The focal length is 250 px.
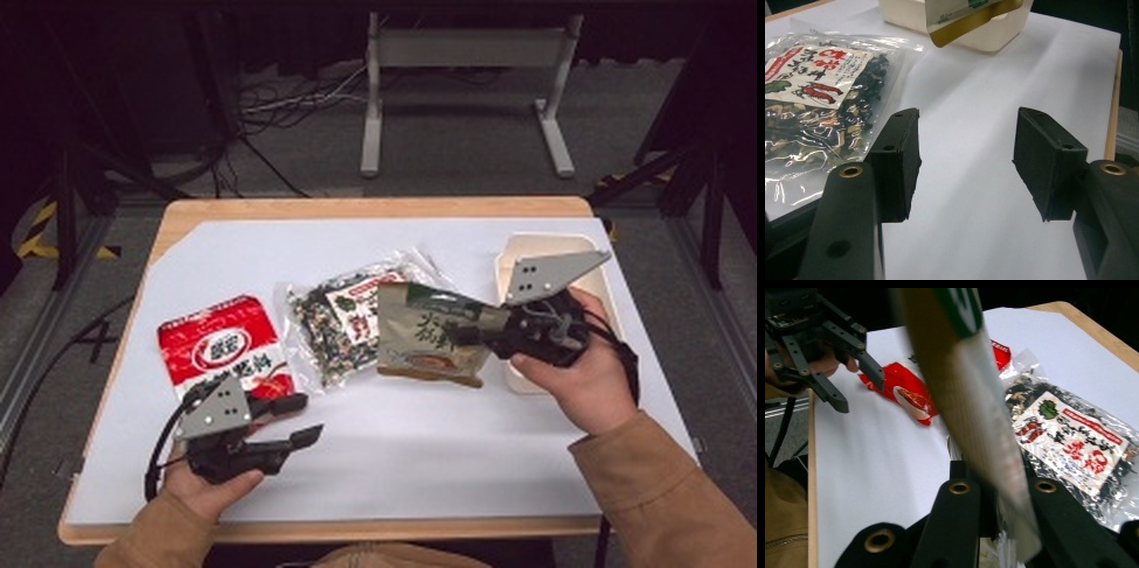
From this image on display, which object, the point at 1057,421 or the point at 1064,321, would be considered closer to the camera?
the point at 1057,421

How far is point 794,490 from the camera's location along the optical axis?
0.361 metres

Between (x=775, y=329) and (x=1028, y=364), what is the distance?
0.316 metres

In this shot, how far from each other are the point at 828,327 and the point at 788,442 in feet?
3.655

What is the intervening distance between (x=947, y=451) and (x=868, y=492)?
0.340 ft

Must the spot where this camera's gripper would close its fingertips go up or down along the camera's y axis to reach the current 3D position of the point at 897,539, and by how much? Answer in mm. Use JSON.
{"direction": "down", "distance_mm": 18}

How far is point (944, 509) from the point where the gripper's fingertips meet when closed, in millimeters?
54

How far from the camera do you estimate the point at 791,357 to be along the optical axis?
9.70 inches

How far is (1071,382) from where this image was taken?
1.293 feet

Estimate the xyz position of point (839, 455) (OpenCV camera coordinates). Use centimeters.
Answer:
(-14.2, 3.5, 32.7)

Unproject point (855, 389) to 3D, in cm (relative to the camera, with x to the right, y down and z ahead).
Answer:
(-14.9, -5.9, 40.2)

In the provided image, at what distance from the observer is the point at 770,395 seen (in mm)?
319

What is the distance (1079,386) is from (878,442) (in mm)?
310

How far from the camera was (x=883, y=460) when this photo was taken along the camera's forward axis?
0.318m

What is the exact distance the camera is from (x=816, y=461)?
0.332 metres

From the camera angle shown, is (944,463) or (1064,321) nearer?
(944,463)

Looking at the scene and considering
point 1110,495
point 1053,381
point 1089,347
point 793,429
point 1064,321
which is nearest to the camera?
point 1110,495

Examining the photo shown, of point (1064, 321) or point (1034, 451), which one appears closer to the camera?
point (1034, 451)

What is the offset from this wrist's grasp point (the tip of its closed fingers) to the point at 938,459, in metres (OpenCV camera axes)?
(-0.031, 0.032, 0.204)

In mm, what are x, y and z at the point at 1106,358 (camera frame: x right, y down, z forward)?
(272, -122, 431)

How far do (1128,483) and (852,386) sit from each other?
1.298 feet

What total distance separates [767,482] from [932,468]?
0.201m

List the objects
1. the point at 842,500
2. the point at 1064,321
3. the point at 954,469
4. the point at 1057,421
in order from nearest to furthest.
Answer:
the point at 954,469, the point at 842,500, the point at 1057,421, the point at 1064,321

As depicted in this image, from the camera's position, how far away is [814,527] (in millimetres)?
280

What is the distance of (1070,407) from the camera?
33.3cm

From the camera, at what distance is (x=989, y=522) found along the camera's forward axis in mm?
78

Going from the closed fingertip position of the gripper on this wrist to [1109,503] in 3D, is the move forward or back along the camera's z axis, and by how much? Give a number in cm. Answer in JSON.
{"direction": "forward", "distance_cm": 14.3}
